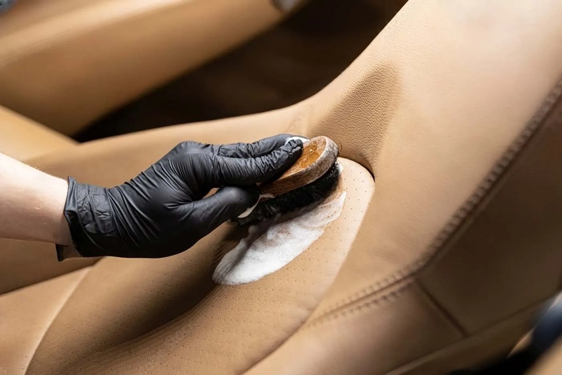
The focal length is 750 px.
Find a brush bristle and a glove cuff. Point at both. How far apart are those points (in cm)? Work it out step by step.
Brush bristle: pixel (295, 198), depth ≈ 59.5 cm
Glove cuff: pixel (88, 222), depth ≈ 58.7 cm
Gap across the image ≈ 16.4 cm
Depth gap = 59.5 − 58.7 = 0.8 cm
Straight-line distance = √(gap across the image² + depth gap²) = √(16.4² + 0.8²) = 16.4 cm
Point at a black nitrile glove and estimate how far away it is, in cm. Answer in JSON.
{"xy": [173, 198], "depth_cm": 58.6}
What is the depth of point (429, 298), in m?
0.490
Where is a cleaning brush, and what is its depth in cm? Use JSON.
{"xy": [298, 182], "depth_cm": 57.5}
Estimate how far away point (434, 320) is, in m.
0.492
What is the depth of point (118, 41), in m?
0.749
